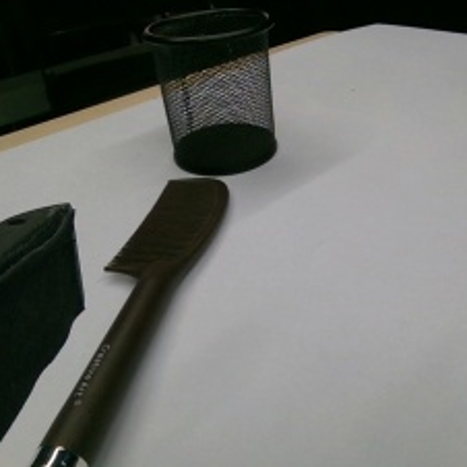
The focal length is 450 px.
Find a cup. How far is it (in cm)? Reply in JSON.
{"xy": [209, 44], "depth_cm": 27.7}
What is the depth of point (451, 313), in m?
0.209
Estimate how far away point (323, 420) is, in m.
0.170
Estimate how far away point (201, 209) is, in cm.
28.3
